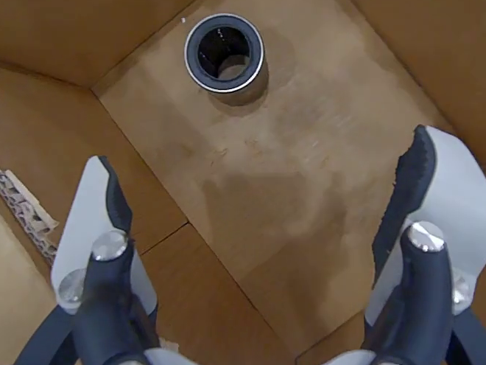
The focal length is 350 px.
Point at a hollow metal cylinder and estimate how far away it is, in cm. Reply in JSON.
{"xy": [226, 62], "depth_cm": 28.2}
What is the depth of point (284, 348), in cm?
27.6
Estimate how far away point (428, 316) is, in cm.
6.9
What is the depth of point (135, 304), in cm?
7.9
